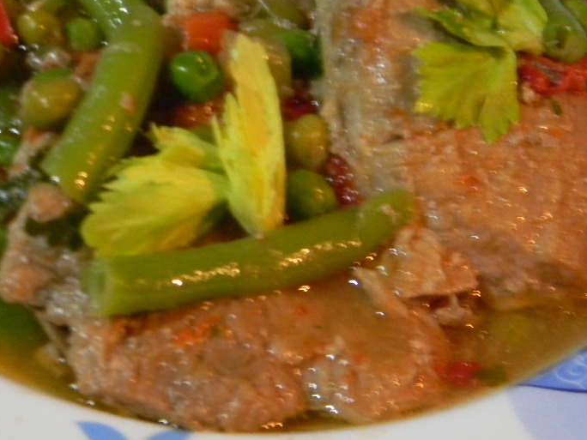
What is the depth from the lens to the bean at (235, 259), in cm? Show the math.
Opposite edges: (87, 294), (409, 219)
Physical size across the line of sight ≈ 5.0 cm
Size in the image = √((409 − 87)² + (294 − 219)²) = 331 px
Focal length ≈ 2100 px
Depth = focal length × physical size / size in the image = 2100 × 5.0 / 331 = 31.7 cm
